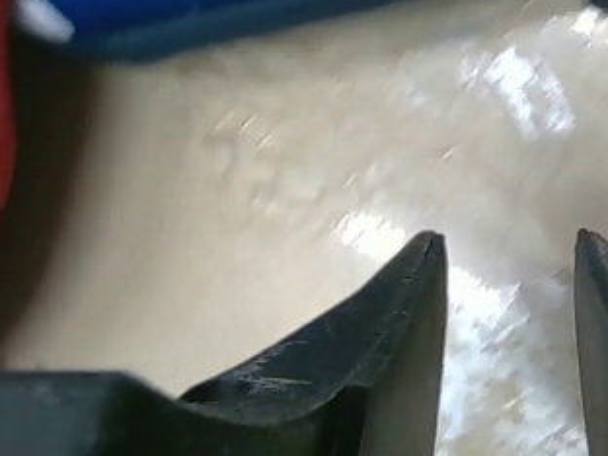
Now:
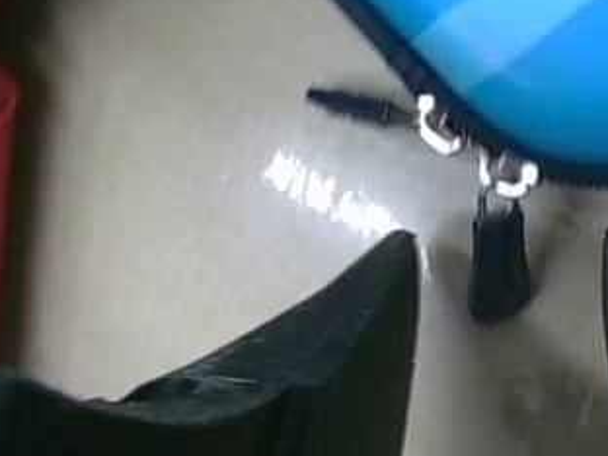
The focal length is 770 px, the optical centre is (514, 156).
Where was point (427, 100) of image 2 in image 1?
moved
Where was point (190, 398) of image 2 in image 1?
on the gripper
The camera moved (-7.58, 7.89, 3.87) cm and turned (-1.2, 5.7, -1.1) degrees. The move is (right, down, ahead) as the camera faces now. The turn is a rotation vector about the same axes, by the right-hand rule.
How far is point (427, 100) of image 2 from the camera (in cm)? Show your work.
In image 1: it moved, so can't triangulate
Estimated depth ≈ 12.9 cm
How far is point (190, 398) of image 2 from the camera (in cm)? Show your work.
In image 1: it moves with the camera, so can't triangulate
Estimated depth ≈ 7.0 cm
